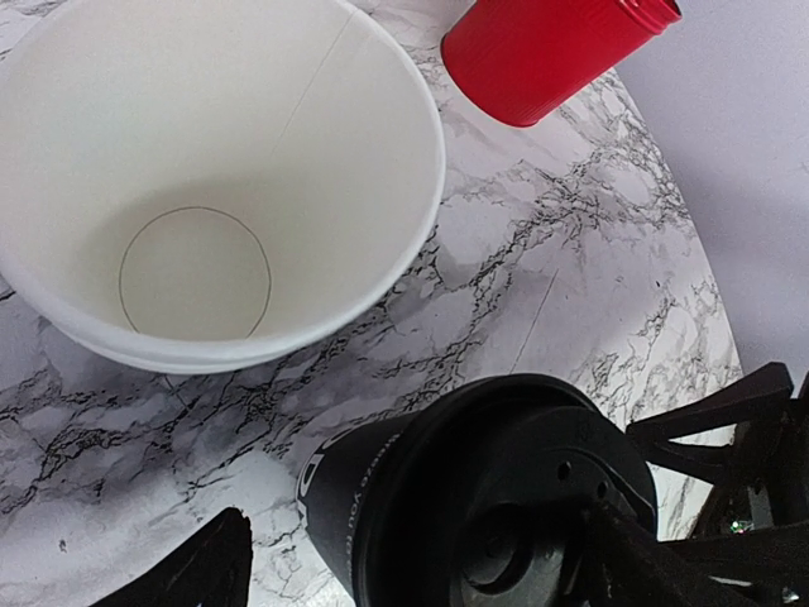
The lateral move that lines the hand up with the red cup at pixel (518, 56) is 6.9 centimeters to the right.
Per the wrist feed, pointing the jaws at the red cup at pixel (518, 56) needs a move up.
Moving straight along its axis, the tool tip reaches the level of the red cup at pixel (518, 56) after 23.0 centimeters.
